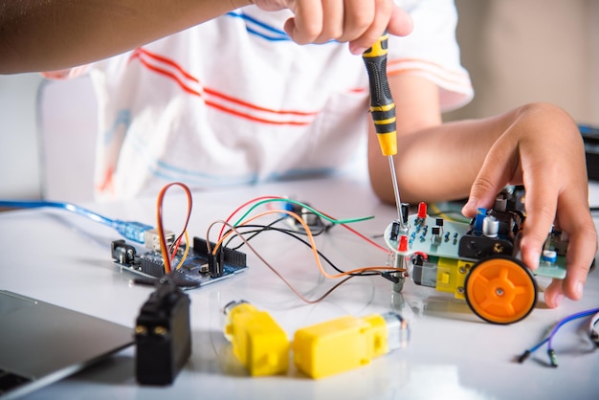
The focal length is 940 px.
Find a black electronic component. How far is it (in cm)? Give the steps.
Location: (189, 266)
Opposite edges: (112, 257), (246, 266)
Size in the image = √((246 − 112)² + (266 − 257)²) = 134 px
Actual size ≈ 8.4 cm
Depth = focal length × actual size ÷ size in the image = 940 × 8.4 ÷ 134 = 58.9 cm
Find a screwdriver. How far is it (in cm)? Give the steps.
Location: (383, 109)
Opposite edges: (381, 36), (400, 228)
Size in the image = √((400 − 381)² + (228 − 36)²) = 193 px
Actual size ≈ 11.9 cm
Depth = focal length × actual size ÷ size in the image = 940 × 11.9 ÷ 193 = 58.0 cm
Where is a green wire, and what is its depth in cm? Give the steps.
Location: (307, 208)
Opposite edges: (250, 208), (373, 217)
Size in the image = √((373 − 250)² + (217 − 208)²) = 123 px
Actual size ≈ 8.8 cm
Depth = focal length × actual size ÷ size in the image = 940 × 8.8 ÷ 123 = 67.3 cm
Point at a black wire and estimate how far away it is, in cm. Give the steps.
Location: (303, 241)
Opposite edges: (240, 226), (380, 274)
Size in the image = √((380 − 240)² + (274 − 226)²) = 148 px
Actual size ≈ 10.5 cm
Depth = focal length × actual size ÷ size in the image = 940 × 10.5 ÷ 148 = 66.7 cm
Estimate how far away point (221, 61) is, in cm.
80.9
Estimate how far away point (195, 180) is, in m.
0.85
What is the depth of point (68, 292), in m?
0.56
